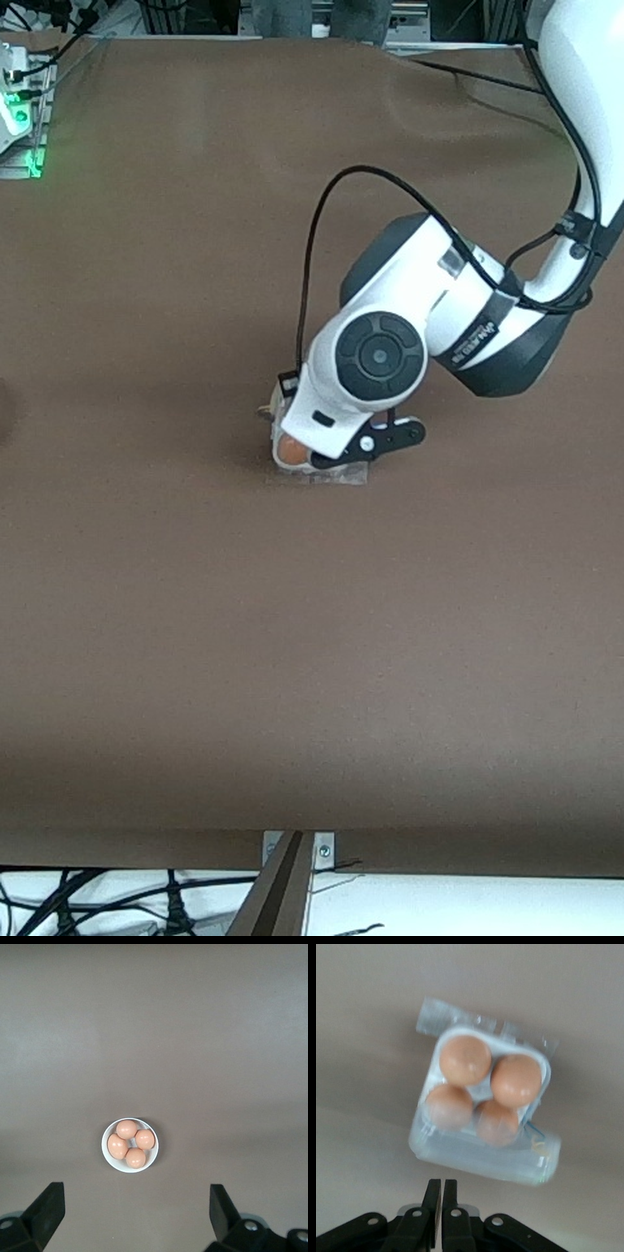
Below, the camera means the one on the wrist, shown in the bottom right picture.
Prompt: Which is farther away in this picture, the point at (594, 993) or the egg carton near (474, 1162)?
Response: the egg carton near (474, 1162)

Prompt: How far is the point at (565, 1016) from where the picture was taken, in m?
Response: 0.227 metres

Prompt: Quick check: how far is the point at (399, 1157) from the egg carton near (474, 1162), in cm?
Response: 9.6 centimetres

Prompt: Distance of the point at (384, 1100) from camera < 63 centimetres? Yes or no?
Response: yes

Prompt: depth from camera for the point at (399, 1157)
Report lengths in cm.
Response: 30.1 centimetres

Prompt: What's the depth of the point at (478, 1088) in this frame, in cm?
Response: 22.6 centimetres

